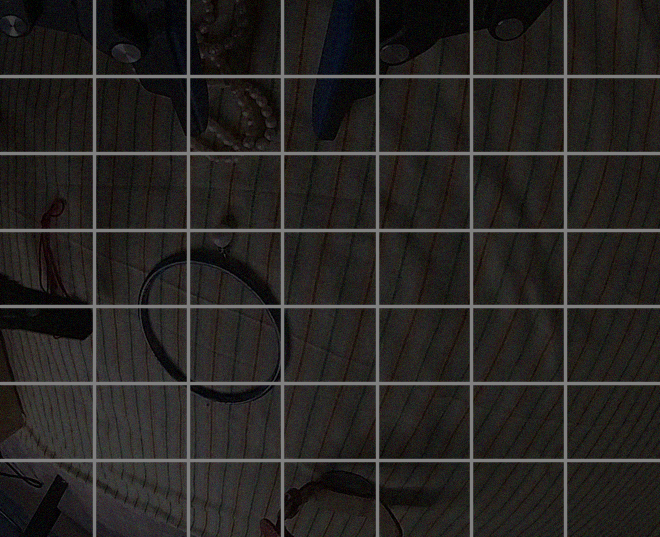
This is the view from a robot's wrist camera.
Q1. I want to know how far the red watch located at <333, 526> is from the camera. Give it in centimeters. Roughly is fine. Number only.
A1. 19

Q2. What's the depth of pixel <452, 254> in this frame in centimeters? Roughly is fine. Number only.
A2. 13

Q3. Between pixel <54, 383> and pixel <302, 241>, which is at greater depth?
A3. pixel <54, 383>

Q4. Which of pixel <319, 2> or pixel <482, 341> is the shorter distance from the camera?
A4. pixel <319, 2>

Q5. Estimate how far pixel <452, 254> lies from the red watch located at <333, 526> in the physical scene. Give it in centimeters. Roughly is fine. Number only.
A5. 17

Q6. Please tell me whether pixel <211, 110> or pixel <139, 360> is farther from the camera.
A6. pixel <139, 360>

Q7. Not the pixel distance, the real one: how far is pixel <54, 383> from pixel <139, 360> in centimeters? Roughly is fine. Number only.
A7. 10

